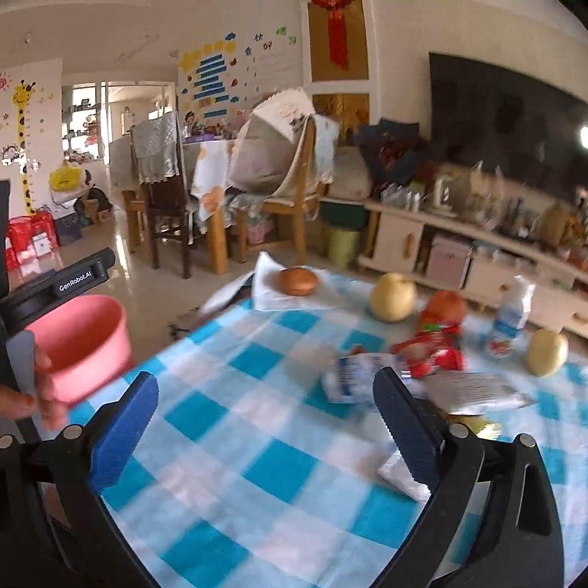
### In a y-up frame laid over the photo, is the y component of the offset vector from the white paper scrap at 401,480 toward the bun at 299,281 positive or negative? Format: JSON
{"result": "positive"}

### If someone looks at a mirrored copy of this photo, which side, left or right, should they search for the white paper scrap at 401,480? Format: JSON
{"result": "left"}

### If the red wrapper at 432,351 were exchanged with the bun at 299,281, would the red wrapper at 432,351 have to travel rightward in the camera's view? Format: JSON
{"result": "no"}

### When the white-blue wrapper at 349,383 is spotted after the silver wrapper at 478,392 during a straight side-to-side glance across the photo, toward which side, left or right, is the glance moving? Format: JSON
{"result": "left"}

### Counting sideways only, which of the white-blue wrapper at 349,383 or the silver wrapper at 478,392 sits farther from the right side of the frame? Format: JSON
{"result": "the white-blue wrapper"}

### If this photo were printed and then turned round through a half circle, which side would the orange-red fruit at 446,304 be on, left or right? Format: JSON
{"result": "left"}

